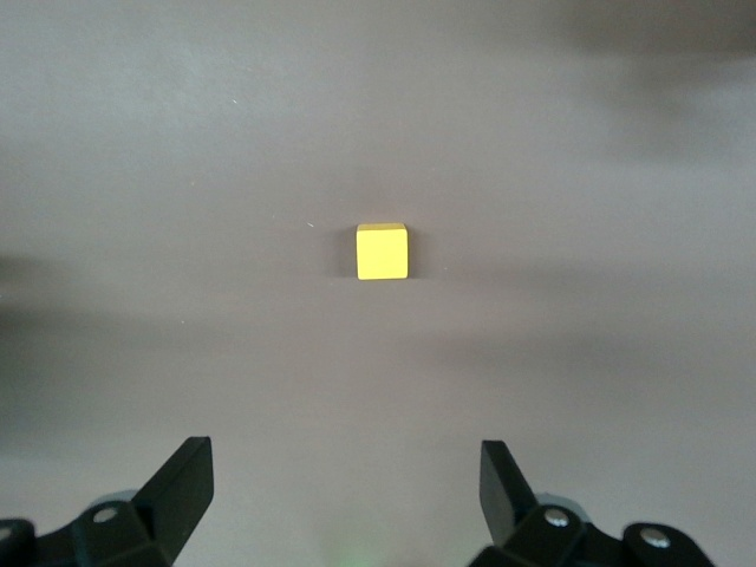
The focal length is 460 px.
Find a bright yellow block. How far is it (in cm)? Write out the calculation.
Position in the image: (382, 242)
Endpoints: (357, 251), (406, 251)
Size in the image = 406 - 357 = 49 px
Physical size ~ 4.9 cm
Depth = focal length * physical size / size in the image = 460 * 4.9 / 49 = 46.0 cm
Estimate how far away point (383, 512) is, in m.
0.591
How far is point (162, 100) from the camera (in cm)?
46.0
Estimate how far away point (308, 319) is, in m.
0.521
